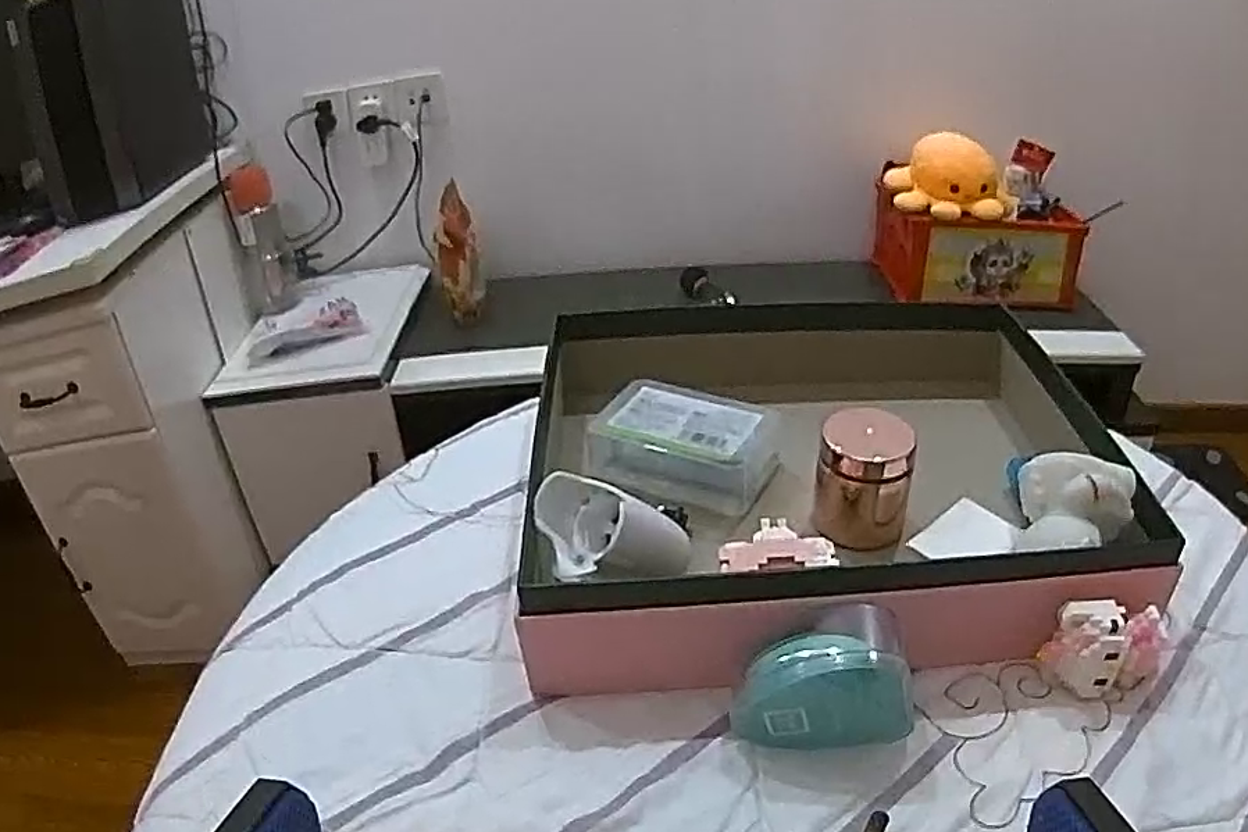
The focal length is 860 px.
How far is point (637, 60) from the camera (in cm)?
123.6
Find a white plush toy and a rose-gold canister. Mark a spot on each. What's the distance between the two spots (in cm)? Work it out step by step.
White plush toy: at (1076, 499), depth ~ 34.2 cm
Rose-gold canister: at (867, 456), depth ~ 37.1 cm
Offset in the image plane ~ 9.1 cm
Depth offset = 37.1 - 34.2 = 2.9 cm
Straight-line distance = sqrt(offset in the image plane**2 + depth offset**2) = sqrt(9.1**2 + 2.9**2) = 9.6 cm
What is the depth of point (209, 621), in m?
1.244
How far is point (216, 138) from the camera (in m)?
1.205
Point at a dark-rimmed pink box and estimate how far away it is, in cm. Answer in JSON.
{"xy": [961, 374], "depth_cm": 51.1}
